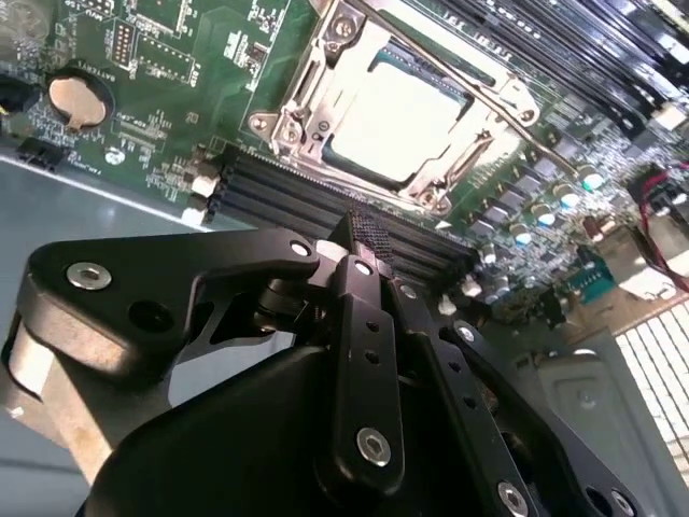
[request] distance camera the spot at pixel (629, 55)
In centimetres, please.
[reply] 15 centimetres
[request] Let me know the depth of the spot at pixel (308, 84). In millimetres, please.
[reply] 157 millimetres
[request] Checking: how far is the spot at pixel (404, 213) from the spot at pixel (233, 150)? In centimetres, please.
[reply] 9 centimetres
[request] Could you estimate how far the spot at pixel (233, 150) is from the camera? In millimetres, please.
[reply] 183 millimetres
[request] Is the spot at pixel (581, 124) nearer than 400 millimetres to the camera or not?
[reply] Yes
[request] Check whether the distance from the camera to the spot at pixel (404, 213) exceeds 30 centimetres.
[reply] No
